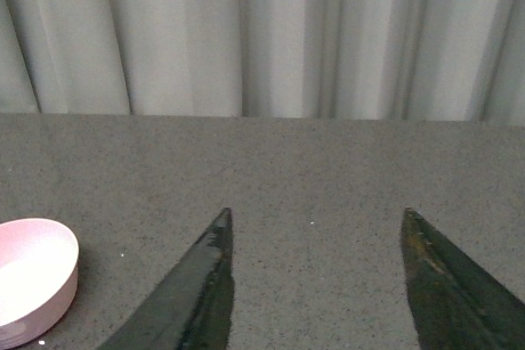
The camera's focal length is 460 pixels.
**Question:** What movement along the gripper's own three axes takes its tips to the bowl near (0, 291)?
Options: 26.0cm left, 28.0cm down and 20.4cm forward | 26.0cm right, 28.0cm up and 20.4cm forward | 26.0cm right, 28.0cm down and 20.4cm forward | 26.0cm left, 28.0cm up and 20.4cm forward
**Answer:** 26.0cm left, 28.0cm down and 20.4cm forward

